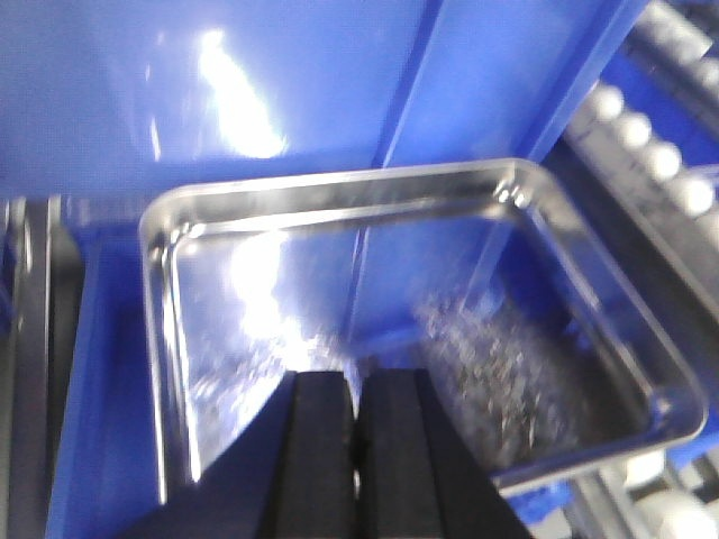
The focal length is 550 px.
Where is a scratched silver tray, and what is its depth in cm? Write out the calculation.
Position in the image: (238, 303)
Endpoints: (150, 352), (651, 315)
Size in the image = sqrt((651 - 150)**2 + (352 - 315)**2) = 502 px
Physical size ~ 25.2 cm
Depth = focal length * physical size / size in the image = 550 * 25.2 / 502 = 27.6 cm
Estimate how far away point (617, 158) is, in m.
0.38
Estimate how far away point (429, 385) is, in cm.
11.2
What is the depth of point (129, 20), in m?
0.22
